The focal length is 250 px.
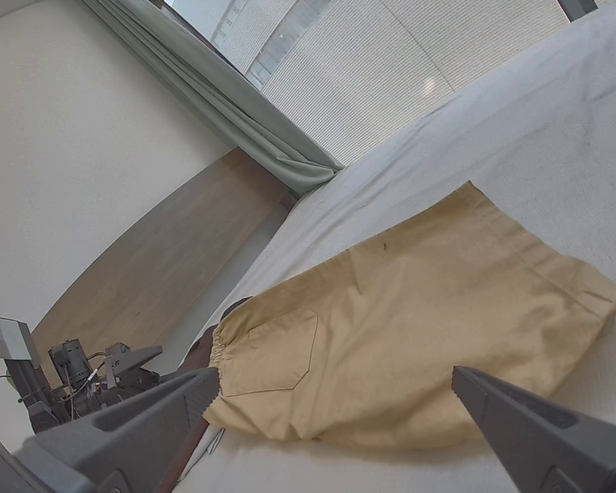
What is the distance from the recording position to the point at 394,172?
0.58 m

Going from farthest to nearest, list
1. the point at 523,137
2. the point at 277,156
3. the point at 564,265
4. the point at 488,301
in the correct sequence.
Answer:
the point at 277,156, the point at 523,137, the point at 488,301, the point at 564,265

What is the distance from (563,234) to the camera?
142mm

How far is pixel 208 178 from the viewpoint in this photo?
118.0cm

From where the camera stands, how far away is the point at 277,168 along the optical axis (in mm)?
1234

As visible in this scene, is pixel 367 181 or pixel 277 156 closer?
pixel 367 181

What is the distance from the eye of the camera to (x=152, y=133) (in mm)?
1098

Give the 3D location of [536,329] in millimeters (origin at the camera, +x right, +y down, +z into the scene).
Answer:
(128, 48, 103)

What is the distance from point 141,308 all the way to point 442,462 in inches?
39.16

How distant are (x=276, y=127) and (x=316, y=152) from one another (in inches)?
9.17

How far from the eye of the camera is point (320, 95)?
1089mm

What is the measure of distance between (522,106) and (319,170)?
3.169 ft

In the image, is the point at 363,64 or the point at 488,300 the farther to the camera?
the point at 363,64

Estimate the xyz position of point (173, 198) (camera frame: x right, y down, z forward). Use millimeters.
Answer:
(-600, -210, 1048)

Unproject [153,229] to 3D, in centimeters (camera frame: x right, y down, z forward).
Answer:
(-63.9, -6.9, 95.3)

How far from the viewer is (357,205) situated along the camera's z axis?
600 mm

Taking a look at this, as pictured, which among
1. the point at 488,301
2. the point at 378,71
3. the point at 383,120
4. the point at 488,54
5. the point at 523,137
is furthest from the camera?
the point at 383,120

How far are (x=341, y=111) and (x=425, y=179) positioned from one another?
0.86 m

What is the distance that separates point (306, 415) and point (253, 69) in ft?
4.75

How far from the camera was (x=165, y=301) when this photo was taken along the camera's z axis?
2.887 feet

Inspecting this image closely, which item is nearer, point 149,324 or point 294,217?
point 149,324

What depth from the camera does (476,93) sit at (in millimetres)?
563

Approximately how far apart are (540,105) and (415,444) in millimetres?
500
